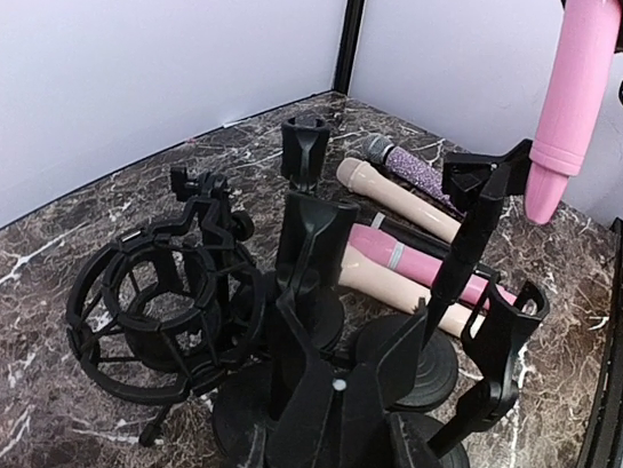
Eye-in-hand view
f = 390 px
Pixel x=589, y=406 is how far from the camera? That's 32.9 centimetres.
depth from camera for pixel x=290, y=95 83.8 centimetres or so.
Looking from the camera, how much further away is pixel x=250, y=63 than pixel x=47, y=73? Approximately 29.0 centimetres.
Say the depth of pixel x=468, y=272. About 26.5 centimetres from the camera.
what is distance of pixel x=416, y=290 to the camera 40.0 centimetres from the camera.
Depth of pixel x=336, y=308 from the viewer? 39.7 centimetres from the camera.
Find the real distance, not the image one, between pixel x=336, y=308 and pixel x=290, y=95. 58.9 centimetres
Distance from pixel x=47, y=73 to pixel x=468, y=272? I'd say 53.9 centimetres.
